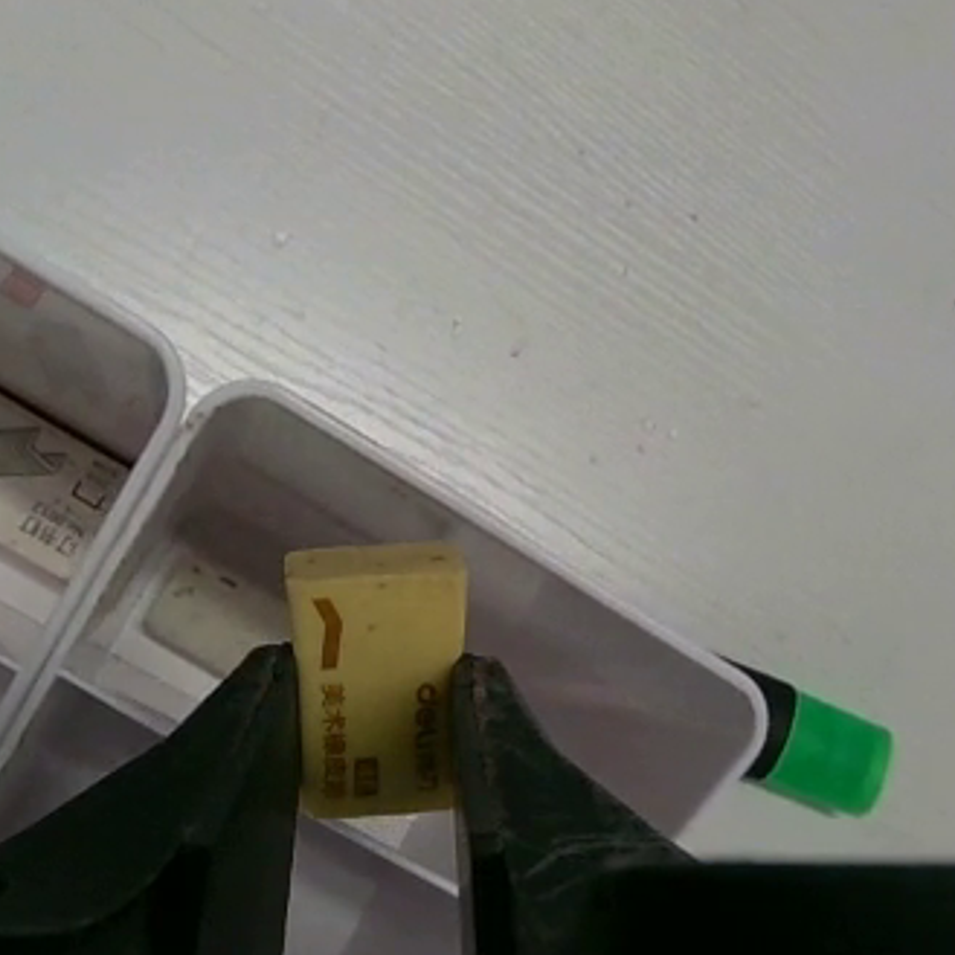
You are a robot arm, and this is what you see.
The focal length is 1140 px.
Straight-line range from the fingertips to the white divided tray located at (602, 631): 4.1 cm.
The distance from the camera to the small yellow eraser located at (375, 611) comes out to 13.7 cm.
